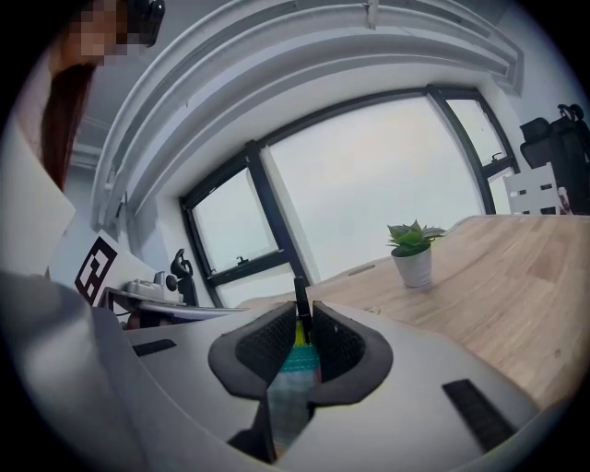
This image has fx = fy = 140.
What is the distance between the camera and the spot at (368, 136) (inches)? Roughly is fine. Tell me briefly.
From the viewpoint of this photo, the spot at (368, 136) is 32 inches away.
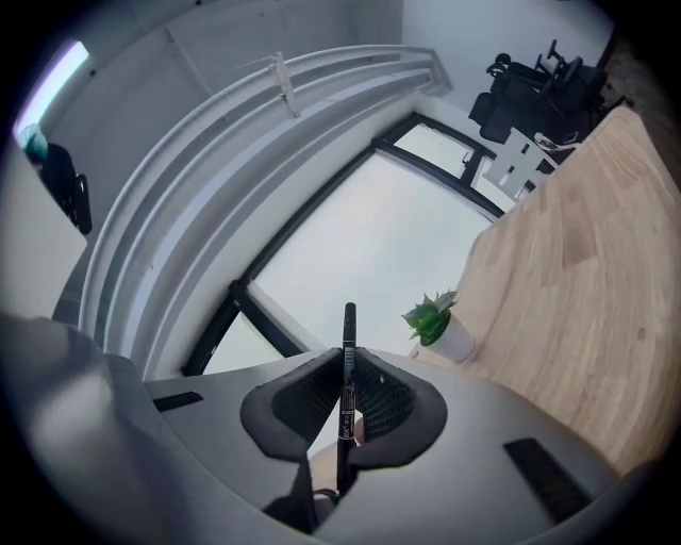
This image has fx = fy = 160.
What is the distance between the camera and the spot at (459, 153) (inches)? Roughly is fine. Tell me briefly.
From the viewpoint of this photo, the spot at (459, 153) is 48 inches away.
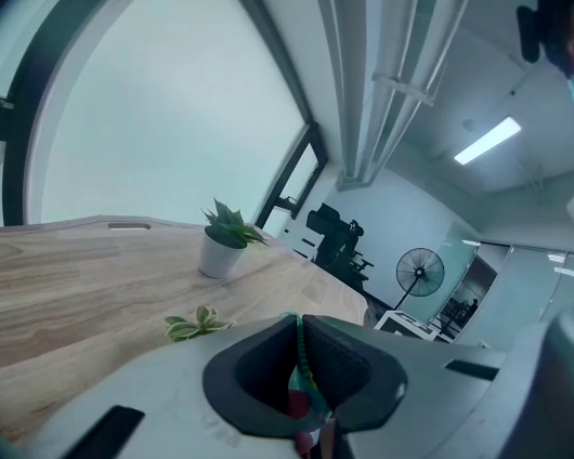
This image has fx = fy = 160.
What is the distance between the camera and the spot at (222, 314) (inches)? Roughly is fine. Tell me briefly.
From the viewpoint of this photo, the spot at (222, 314) is 11 inches away.
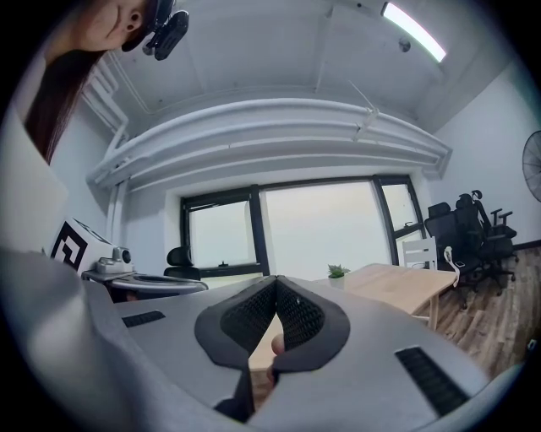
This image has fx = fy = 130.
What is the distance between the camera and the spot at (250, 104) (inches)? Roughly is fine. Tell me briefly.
From the viewpoint of this photo, the spot at (250, 104) is 27 inches away.
